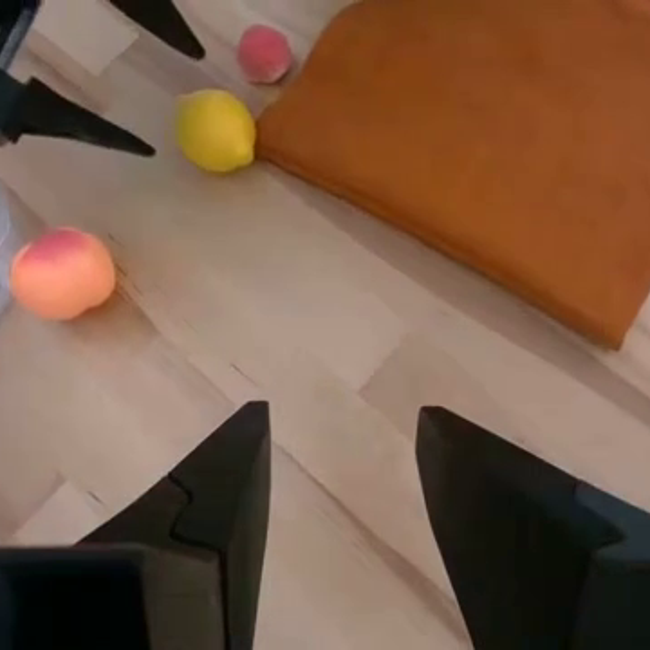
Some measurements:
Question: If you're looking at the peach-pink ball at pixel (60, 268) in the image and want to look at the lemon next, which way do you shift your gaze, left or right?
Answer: Right.

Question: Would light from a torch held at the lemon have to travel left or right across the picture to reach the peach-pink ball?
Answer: Left.

